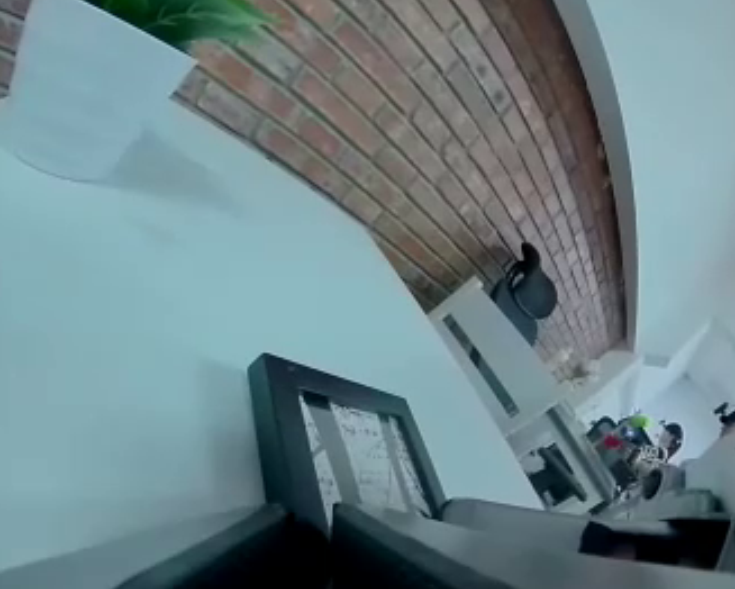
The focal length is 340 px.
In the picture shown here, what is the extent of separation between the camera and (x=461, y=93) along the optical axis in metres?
0.729

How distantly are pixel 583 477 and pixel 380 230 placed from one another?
118.9 cm

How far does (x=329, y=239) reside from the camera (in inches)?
19.08

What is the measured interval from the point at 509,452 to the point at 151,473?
0.416 meters

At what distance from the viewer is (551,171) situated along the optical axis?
99.6cm

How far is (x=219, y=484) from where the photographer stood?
10.6cm

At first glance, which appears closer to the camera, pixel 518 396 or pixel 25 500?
pixel 25 500

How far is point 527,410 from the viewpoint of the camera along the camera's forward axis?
69.0 centimetres

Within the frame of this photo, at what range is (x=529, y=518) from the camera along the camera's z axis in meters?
0.132

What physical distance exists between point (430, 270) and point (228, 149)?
2.366ft

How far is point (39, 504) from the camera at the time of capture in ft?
0.179

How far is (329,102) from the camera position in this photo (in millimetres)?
629

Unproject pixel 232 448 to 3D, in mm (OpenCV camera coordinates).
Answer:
(-54, 63, 123)

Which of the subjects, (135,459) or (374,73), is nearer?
(135,459)

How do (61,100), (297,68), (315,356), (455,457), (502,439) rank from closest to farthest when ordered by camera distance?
(61,100) < (315,356) < (455,457) < (502,439) < (297,68)

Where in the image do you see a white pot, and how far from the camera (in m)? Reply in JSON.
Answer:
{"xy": [91, 91], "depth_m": 0.128}

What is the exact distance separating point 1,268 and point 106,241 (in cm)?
6.3

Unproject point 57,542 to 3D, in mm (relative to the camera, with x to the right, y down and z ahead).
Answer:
(-79, 65, 52)
